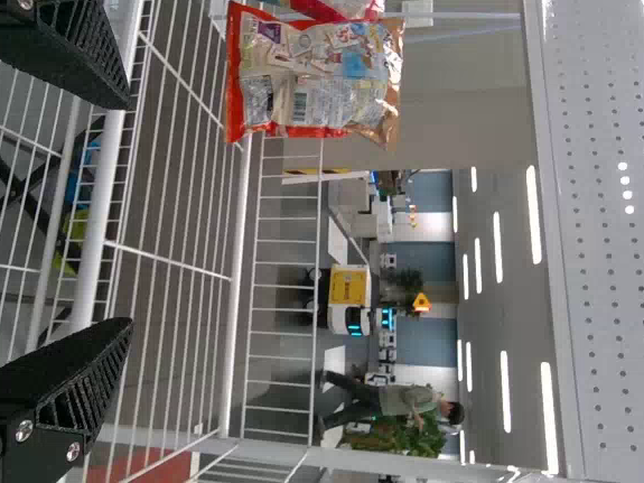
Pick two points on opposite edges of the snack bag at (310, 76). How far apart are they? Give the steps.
Real span ≈ 19.6 cm
Edges: (229, 72), (399, 82)
Span in pixels = √((399 - 229)² + (82 - 72)²) = 170 px
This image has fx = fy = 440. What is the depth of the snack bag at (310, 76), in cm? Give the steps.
Distance from the camera = focal length · real span / span in pixels = 440 · 19.6 / 170 = 50.7 cm
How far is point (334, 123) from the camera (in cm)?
50.4
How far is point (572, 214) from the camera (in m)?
0.463
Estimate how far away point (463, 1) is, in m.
1.673
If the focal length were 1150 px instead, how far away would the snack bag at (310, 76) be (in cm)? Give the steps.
Distance from the camera = focal length · real span / span in pixels = 1150 · 19.6 / 170 = 132.6 cm
